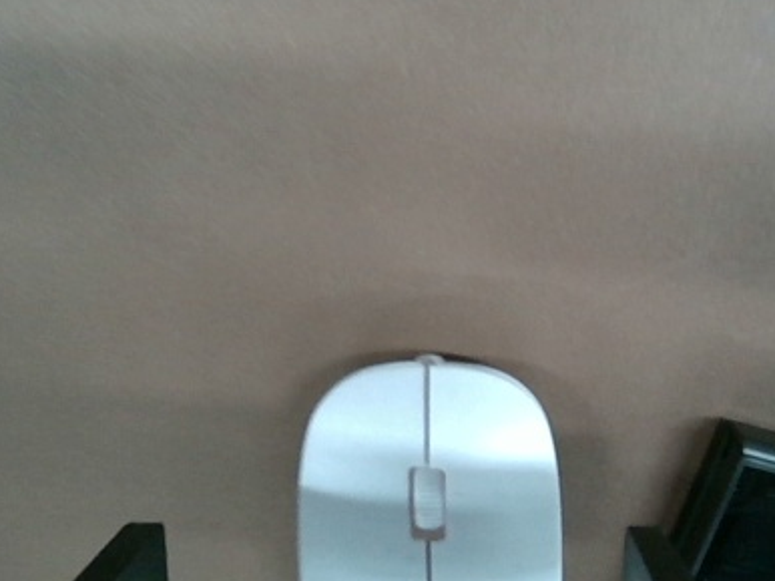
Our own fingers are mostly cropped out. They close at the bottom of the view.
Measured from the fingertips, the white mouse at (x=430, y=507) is 1.6 centimeters away.
